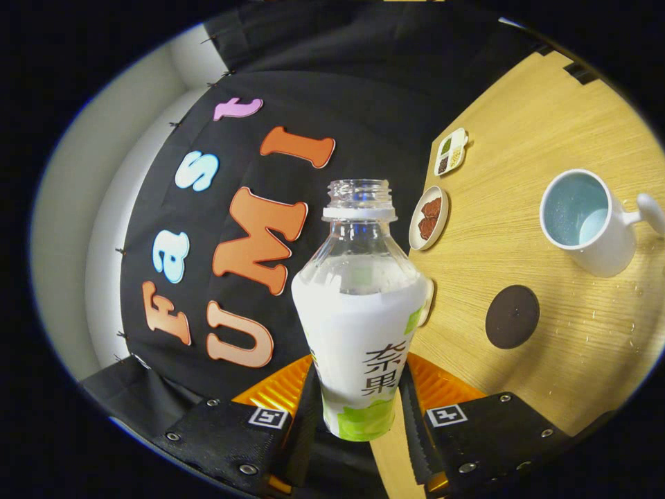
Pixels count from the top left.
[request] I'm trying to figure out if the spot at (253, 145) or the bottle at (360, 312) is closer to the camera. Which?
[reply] The bottle at (360, 312).
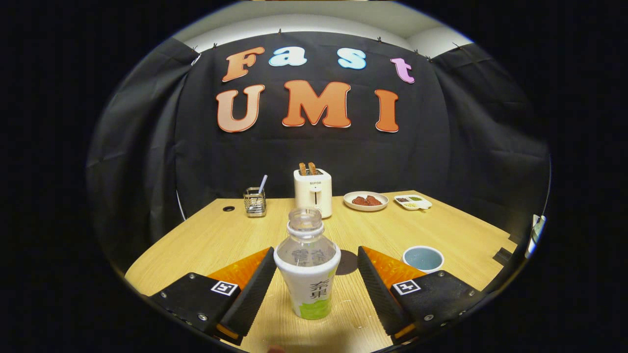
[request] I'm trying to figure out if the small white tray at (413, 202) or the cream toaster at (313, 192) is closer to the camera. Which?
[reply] The cream toaster.
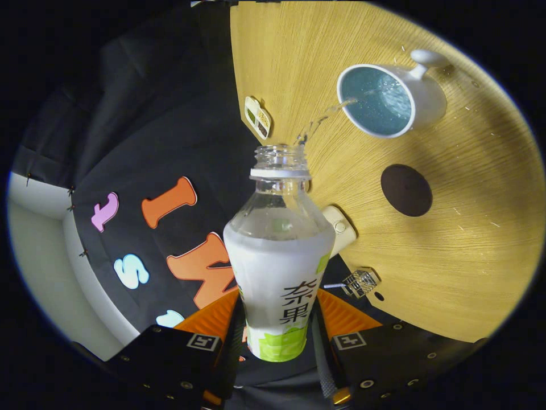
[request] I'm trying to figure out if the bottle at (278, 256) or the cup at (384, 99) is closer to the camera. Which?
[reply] The bottle.
